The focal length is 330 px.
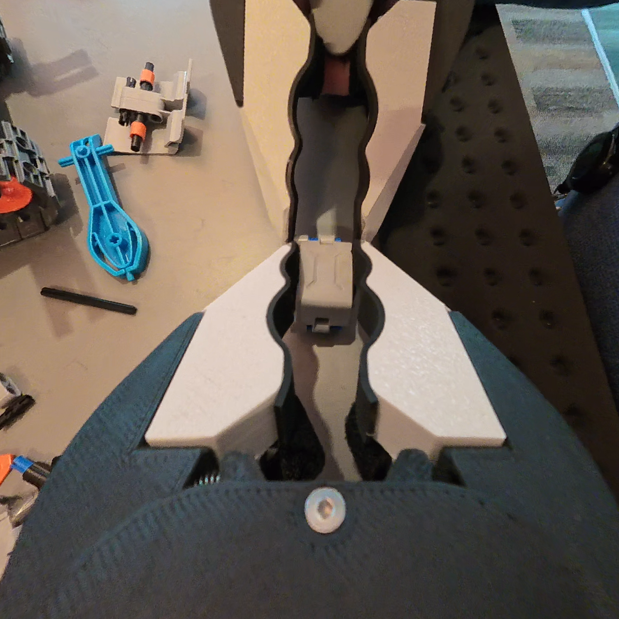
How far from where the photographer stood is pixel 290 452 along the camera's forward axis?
6.28 inches

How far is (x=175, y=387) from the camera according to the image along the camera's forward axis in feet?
0.25

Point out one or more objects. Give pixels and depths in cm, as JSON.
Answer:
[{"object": "black axle", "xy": [89, 300], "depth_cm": 17.2}, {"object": "black dotted mat", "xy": [489, 226], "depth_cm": 16.3}, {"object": "grey sub-assembly", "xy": [149, 109], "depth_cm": 18.8}]

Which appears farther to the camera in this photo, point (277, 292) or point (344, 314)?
point (344, 314)

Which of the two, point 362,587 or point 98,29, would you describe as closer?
point 362,587

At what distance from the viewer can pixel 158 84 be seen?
208 millimetres

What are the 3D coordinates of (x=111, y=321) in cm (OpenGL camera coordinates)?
(-9.9, -0.5, -17.5)

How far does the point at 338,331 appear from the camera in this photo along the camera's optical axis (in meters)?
0.17

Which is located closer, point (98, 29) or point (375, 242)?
point (375, 242)

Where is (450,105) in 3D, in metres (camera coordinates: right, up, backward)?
(0.084, 0.121, -0.180)

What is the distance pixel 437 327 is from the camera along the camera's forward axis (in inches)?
3.44

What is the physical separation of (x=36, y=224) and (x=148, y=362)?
6.28 inches

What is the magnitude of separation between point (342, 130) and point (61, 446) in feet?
0.73

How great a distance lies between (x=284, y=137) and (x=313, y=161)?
69 millimetres

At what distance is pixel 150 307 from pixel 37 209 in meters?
0.09

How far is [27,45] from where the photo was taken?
0.707 feet

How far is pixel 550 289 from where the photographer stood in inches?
6.11

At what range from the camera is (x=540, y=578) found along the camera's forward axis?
4.4 centimetres
